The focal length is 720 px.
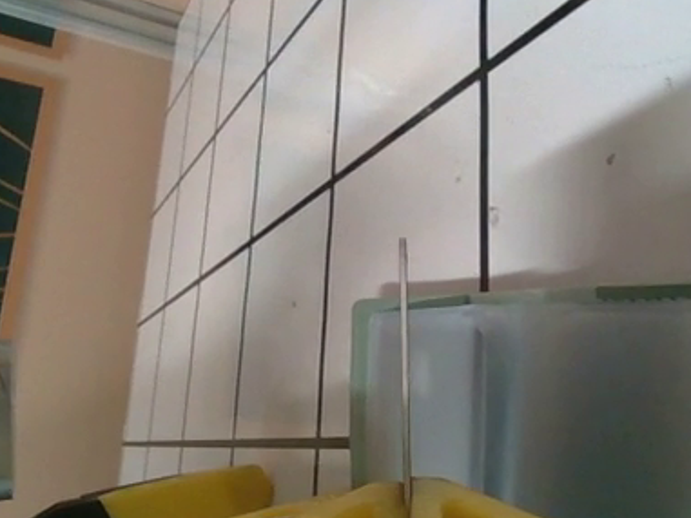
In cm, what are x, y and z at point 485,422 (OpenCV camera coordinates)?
(3.1, 3.7, 16.0)

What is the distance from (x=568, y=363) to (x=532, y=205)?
4.4 cm

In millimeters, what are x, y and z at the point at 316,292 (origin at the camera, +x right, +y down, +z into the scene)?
(-11, 13, 281)

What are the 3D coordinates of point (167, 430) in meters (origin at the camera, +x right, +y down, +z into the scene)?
(-0.114, 0.111, 0.471)

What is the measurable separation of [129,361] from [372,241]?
0.496 metres

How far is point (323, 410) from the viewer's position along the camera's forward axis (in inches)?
10.12

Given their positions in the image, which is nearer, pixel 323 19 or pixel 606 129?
pixel 606 129

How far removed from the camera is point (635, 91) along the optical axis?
0.468 ft

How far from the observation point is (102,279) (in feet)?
2.273

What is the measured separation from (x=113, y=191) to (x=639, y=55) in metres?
0.644

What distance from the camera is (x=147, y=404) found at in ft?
1.793

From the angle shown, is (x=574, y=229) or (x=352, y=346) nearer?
(x=574, y=229)

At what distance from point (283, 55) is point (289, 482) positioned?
0.215m

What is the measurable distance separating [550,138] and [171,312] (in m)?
0.399

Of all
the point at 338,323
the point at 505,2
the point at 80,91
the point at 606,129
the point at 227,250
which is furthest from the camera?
the point at 80,91

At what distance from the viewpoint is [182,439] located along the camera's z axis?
1.420 ft

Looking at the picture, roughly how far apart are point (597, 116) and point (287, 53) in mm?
242

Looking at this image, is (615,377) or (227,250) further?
(227,250)

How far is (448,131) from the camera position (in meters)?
0.209

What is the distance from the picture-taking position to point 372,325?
0.225 metres

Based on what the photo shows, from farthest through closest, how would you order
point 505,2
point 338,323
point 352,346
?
point 338,323 → point 352,346 → point 505,2

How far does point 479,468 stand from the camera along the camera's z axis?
0.520 ft

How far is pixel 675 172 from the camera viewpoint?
130 millimetres
